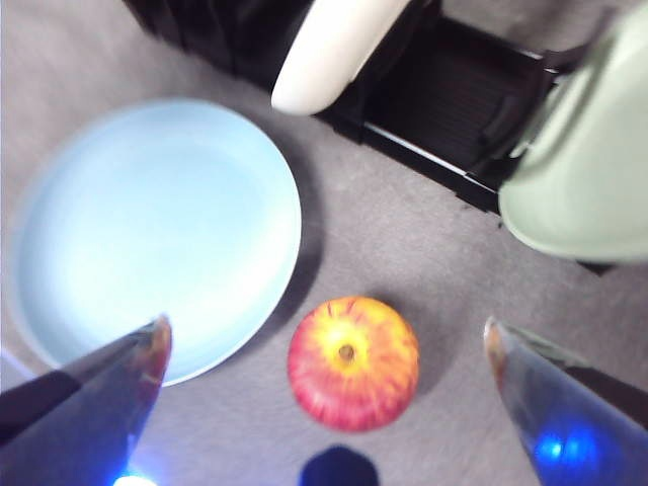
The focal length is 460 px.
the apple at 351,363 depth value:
22.4 cm
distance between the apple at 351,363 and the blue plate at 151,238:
17.9 cm
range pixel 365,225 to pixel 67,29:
32.0 cm
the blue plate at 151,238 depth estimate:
32.1 cm
